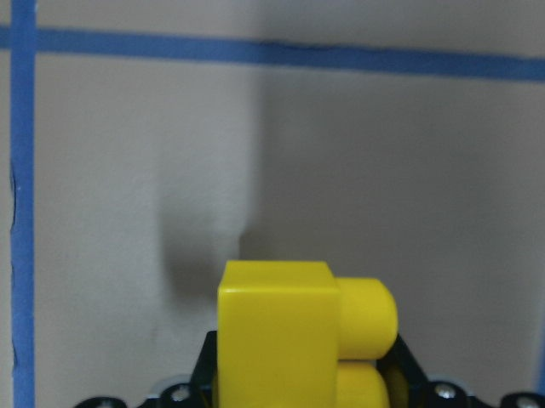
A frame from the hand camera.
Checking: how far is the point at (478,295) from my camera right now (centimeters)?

17.8 centimeters.

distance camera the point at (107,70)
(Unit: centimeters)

16.6 centimeters.

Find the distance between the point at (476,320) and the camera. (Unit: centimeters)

18.0 centimeters.

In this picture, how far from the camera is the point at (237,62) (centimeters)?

16.6 centimeters.

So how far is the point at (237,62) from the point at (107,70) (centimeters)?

5.4 centimeters.

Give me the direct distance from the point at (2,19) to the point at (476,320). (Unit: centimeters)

24.4 centimeters.

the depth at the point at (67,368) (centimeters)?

17.7 centimeters.

